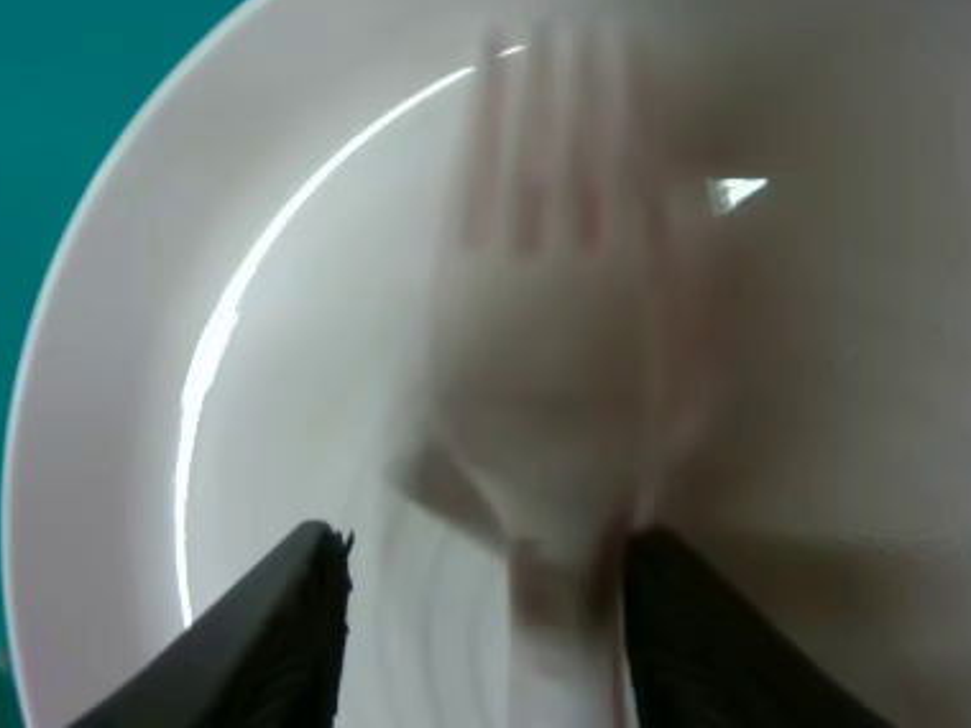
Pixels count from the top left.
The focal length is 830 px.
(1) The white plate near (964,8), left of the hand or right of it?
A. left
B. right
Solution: B.
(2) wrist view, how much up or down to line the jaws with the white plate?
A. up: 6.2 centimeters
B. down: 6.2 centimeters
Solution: A.
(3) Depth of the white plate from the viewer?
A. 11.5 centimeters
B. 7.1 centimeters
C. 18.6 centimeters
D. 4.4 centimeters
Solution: B.
